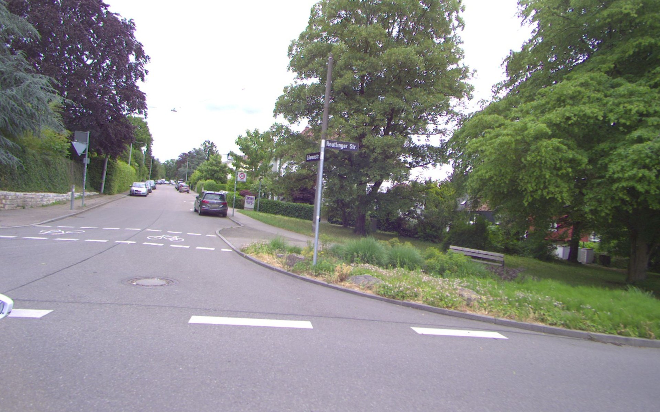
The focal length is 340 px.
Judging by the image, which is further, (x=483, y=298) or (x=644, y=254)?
(x=644, y=254)

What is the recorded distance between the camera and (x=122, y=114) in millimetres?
28692

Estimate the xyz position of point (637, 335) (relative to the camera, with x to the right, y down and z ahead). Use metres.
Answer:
(5.27, 2.00, 5.84)

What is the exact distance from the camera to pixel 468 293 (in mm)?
6613

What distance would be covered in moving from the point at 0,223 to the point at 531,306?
51.1 feet

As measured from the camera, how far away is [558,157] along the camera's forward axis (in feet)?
32.8

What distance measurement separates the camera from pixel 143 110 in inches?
1151

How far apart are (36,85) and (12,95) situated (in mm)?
877

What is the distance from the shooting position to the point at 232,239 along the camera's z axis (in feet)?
40.8

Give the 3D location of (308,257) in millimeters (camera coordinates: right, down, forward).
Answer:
(-584, 1035, 8689)

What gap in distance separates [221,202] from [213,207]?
23.4 inches

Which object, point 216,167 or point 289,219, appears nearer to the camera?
point 289,219

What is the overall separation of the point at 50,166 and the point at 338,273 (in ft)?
76.3

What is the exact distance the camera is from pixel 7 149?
52.1ft

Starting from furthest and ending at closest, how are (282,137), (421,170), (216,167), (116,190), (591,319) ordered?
(216,167)
(116,190)
(282,137)
(421,170)
(591,319)

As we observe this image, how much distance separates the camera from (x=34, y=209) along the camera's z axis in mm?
16056

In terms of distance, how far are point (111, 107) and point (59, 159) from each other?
6102 mm

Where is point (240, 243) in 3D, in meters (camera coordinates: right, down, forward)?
(-3.15, 0.94, 11.76)

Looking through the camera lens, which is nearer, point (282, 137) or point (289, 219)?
point (282, 137)

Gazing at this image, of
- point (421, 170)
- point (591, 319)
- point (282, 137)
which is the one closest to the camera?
point (591, 319)

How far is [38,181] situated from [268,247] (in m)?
17.2

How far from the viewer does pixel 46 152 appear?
2215 centimetres

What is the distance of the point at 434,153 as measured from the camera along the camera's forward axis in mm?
19213
